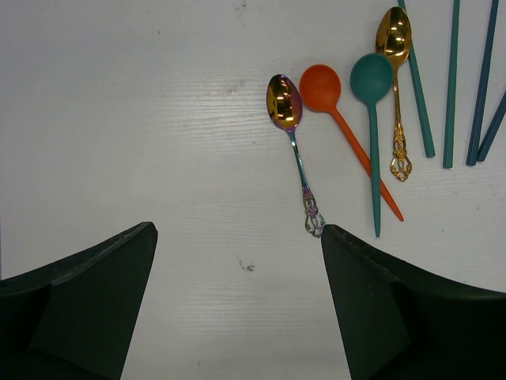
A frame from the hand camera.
Would a gripper moving from the teal spoon @ [371, 78] to the iridescent gold spoon @ [283, 98] need to go leftward in the frame?
yes
If a robot used the teal spoon @ [371, 78]'s position as its estimate of where the iridescent gold spoon @ [283, 98] is, which way would that estimate be off in the image, right or left?
right
